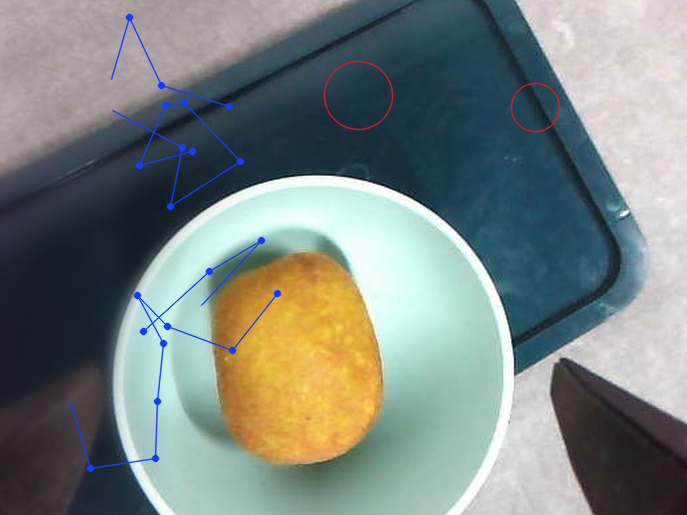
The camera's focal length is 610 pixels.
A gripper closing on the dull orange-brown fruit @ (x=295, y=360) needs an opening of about 5.6 cm.
